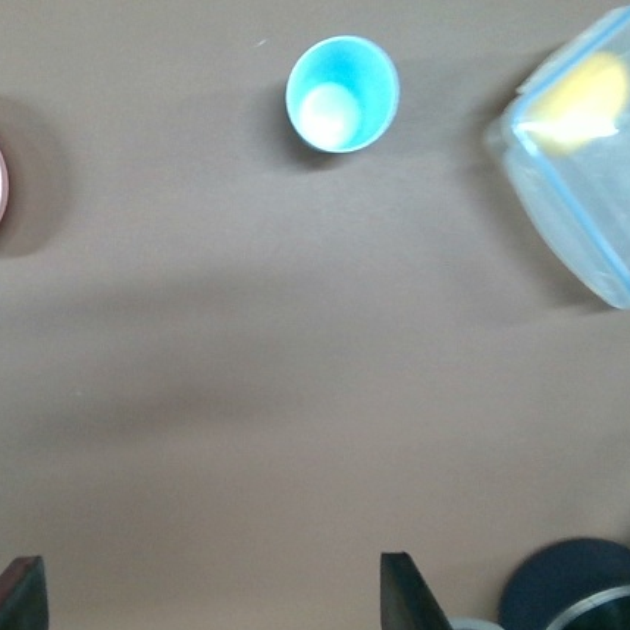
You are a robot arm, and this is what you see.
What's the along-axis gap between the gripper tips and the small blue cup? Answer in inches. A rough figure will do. 13 inches
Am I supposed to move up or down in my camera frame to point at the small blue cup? up
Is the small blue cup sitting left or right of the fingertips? right
